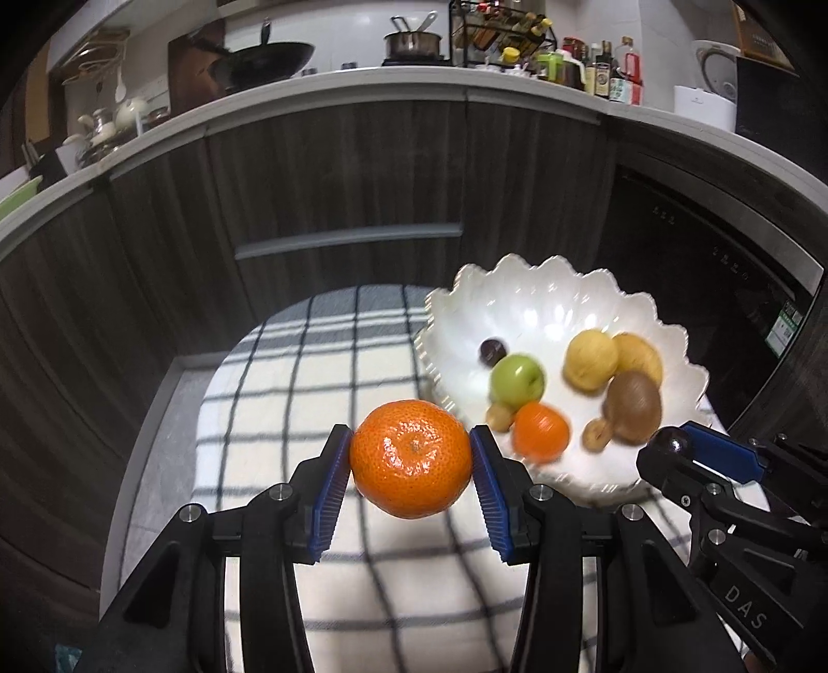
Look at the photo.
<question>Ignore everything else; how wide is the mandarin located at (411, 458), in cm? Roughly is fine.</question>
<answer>The span of the mandarin located at (411, 458) from edge to edge is 4 cm.</answer>
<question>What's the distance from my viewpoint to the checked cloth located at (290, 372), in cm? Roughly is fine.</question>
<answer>The range from the camera to the checked cloth located at (290, 372) is 32 cm.</answer>
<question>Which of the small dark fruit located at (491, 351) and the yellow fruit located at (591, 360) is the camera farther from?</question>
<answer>Looking at the small dark fruit located at (491, 351) and the yellow fruit located at (591, 360), the one further back is the small dark fruit.</answer>
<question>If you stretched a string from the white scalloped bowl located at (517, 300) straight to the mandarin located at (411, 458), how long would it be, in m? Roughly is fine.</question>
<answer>Going straight from the white scalloped bowl located at (517, 300) to the mandarin located at (411, 458) covers 0.29 m.</answer>
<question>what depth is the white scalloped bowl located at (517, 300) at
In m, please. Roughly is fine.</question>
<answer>The white scalloped bowl located at (517, 300) is at a depth of 0.35 m.</answer>
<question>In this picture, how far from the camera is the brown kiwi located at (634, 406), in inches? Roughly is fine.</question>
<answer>From the viewpoint of this photo, the brown kiwi located at (634, 406) is 9 in away.</answer>
